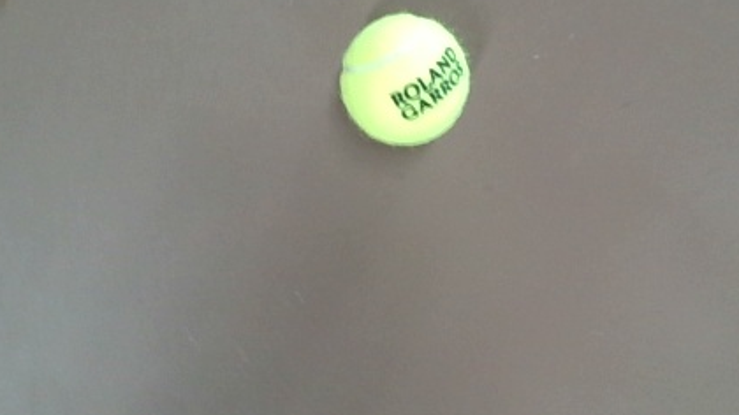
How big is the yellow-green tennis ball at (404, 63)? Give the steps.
True size ≈ 6.5 cm
Opposite edges: (404, 14), (404, 145)
Size in pixels = 145 − 14 = 131 px
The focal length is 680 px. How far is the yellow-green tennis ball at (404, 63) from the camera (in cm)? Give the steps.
Distance = focal length × true size / size in pixels = 680 × 6.5 / 131 = 33.7 cm
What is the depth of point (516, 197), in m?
0.44
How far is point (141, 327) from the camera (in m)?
0.42
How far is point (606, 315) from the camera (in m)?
0.48
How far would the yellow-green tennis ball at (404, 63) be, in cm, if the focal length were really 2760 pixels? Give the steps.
Distance = focal length × true size / size in pixels = 2760 × 6.5 / 131 = 136.9 cm
